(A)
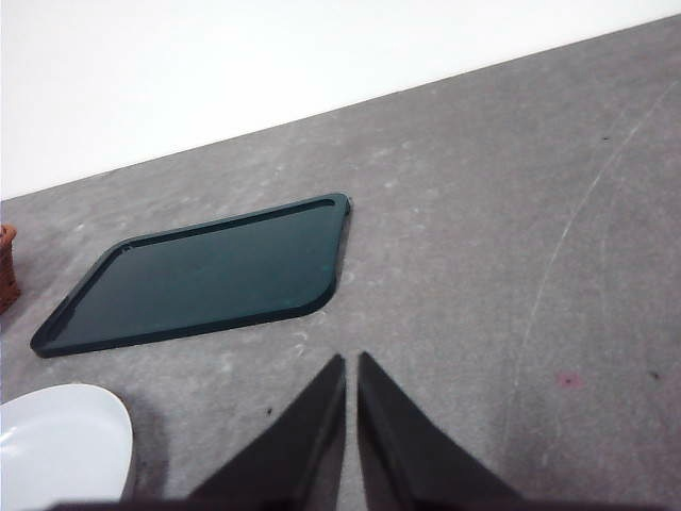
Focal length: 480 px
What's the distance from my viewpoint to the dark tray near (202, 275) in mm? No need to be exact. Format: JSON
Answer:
{"answer_mm": 412}
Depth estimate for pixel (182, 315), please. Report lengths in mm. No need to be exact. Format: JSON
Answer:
{"answer_mm": 370}
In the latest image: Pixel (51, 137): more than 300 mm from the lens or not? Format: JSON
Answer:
{"answer": true}
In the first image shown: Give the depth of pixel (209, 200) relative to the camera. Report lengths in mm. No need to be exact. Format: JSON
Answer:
{"answer_mm": 557}
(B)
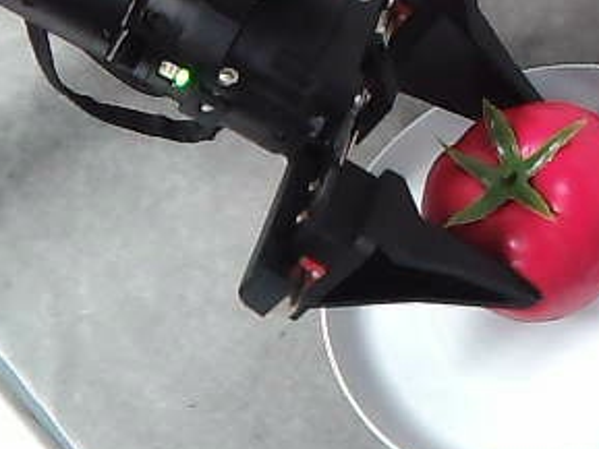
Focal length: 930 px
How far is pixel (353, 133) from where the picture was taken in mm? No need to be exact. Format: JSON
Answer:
{"answer_mm": 297}
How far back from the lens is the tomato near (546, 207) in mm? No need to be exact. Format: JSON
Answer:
{"answer_mm": 303}
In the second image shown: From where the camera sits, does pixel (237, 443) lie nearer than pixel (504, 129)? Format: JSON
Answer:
{"answer": false}
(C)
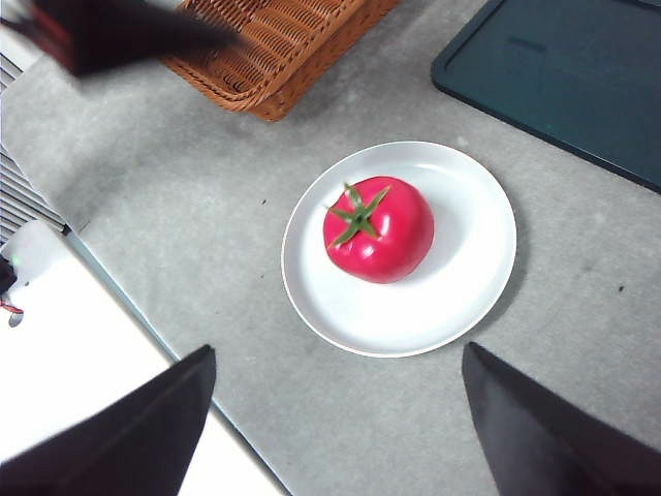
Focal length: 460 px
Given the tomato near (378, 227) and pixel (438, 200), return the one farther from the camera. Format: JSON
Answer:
{"answer": "pixel (438, 200)"}
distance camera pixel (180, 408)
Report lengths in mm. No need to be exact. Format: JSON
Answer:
{"answer_mm": 100}
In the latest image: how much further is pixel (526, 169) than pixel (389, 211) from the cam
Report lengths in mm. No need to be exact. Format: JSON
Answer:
{"answer_mm": 50}
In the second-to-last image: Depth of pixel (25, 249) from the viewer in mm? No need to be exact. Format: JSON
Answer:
{"answer_mm": 505}
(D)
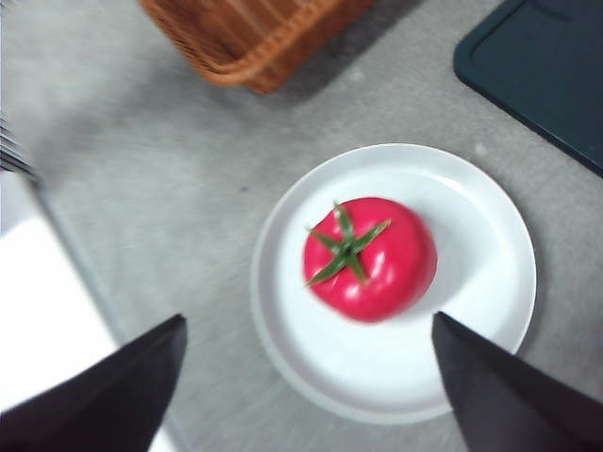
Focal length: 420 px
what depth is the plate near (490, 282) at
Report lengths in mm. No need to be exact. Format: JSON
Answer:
{"answer_mm": 274}
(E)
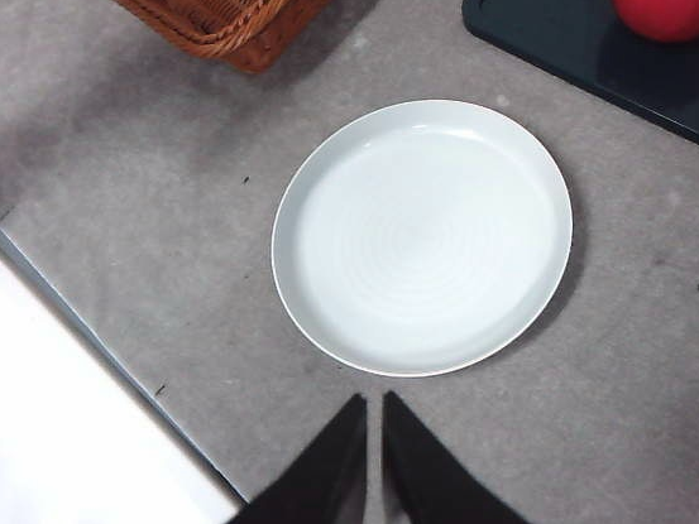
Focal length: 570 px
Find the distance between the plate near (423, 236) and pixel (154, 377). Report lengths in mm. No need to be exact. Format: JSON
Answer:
{"answer_mm": 200}
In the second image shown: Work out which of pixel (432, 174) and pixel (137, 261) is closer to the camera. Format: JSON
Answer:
{"answer": "pixel (432, 174)"}
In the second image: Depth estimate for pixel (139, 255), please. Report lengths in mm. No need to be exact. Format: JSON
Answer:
{"answer_mm": 471}
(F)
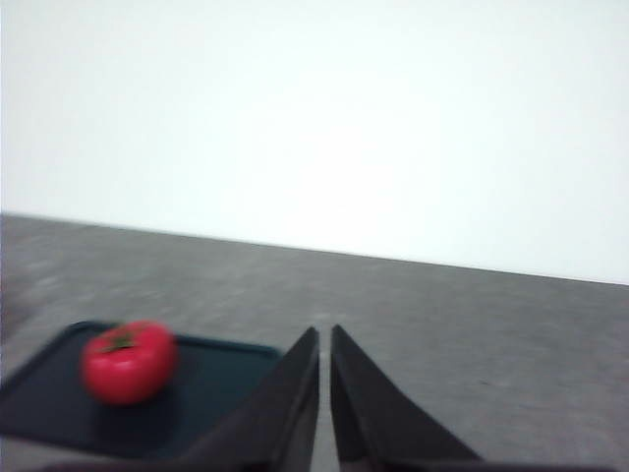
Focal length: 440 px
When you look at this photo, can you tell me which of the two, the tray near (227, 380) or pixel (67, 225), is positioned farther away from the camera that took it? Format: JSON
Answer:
{"answer": "pixel (67, 225)"}
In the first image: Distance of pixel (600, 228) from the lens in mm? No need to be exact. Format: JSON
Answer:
{"answer_mm": 313}
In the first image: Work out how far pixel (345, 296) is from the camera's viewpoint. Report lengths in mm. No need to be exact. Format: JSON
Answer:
{"answer_mm": 336}
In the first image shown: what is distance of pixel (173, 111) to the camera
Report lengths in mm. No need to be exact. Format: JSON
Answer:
{"answer_mm": 719}
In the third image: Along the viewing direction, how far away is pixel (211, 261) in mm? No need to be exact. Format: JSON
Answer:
{"answer_mm": 435}
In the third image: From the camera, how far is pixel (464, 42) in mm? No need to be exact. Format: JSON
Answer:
{"answer_mm": 438}
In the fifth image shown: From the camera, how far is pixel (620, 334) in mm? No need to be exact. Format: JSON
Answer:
{"answer_mm": 307}
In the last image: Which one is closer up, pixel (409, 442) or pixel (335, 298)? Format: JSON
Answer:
{"answer": "pixel (409, 442)"}
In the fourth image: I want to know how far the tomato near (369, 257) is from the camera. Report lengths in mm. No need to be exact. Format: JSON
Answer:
{"answer_mm": 243}
